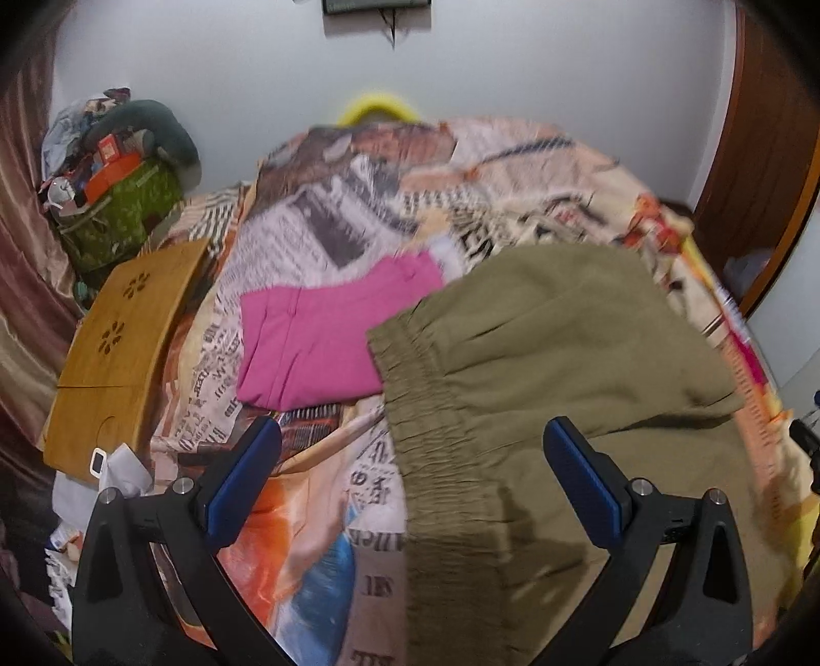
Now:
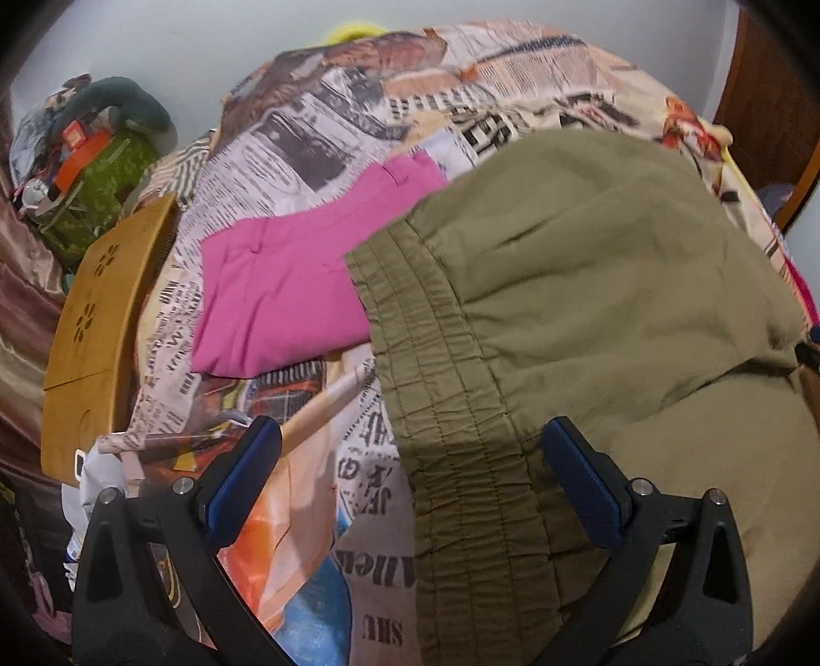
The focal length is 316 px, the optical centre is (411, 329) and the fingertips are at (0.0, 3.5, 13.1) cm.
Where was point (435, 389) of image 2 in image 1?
[424, 424]
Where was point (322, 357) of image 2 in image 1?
[342, 402]
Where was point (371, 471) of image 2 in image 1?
[375, 480]
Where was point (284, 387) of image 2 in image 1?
[310, 421]
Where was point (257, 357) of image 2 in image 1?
[292, 397]
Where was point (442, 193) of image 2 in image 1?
[438, 295]
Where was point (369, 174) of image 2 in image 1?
[383, 265]
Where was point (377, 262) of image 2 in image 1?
[389, 341]
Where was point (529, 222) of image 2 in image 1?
[495, 321]
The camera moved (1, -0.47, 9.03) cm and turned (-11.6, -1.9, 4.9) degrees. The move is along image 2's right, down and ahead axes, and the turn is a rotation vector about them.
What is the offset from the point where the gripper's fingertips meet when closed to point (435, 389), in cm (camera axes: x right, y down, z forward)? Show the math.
In image 1: (424, 424)
Lens distortion: too large to triangulate
Depth ≈ 14.2 cm
Right of the camera = (x − centre x) × depth / focal length = (435 − 411) × 14.2 / 316 = 1.1 cm
Down from the camera = (y − centre y) × depth / focal length = (389 − 329) × 14.2 / 316 = 2.7 cm
Offset = (right, down, depth) − fingertips = (1.1, 2.7, 14.2) − (0.0, 3.5, 13.1) = (1.1, -0.8, 1.1) cm
Would closing now pinch that exact spot? maybe
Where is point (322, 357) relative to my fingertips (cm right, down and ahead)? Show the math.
In image 1: (342, 402)
Lens distortion: small
With the camera's turn undone = (342, 402) rotated by (11.6, 1.9, -4.9) degrees = (358, 342)
Shift in x = 358 − 322 = 36 px
Pixels from centre = 358 − 411 = -53 px
Depth = (focal length × move right − pixels from centre × move ahead) / shift = (316 × 1 − (-53) × 9.03) / 36 = (316 − (-478.59)) / 36 = 794.59 / 36 = 22.1 cm
Right of the camera ≈ -6.4 cm
Down from the camera ≈ 2.0 cm
Offset = (right, down, depth) − fingertips = (-6.4, 2.0, 22.1) − (0.0, 3.5, 13.1) = (-6.4, -1.5, 9.0) cm
Would closing now pinch that exact spot? no
